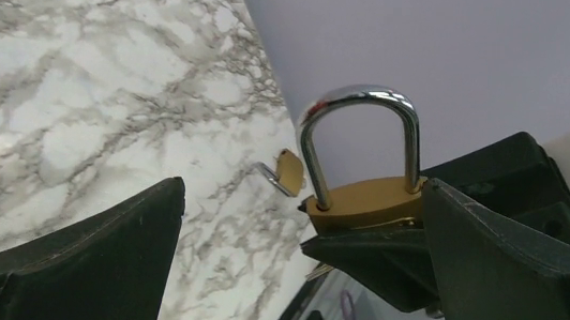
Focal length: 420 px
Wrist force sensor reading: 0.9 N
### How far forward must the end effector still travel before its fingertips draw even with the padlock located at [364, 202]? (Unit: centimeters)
For the fingertips to be even with the padlock located at [364, 202], the arm must advance 1.8 cm.

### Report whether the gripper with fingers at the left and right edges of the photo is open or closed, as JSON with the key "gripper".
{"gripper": "open"}

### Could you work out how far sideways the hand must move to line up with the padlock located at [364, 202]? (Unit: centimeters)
The arm's lateral step to align the jaws with the padlock located at [364, 202] is 2.8 cm right.

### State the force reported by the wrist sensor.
0.9 N

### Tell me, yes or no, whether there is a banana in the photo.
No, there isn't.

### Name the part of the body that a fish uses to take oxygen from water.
A fish uses its gills to take oxygen from water.

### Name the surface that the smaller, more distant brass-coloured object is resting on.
The marble-patterned surface

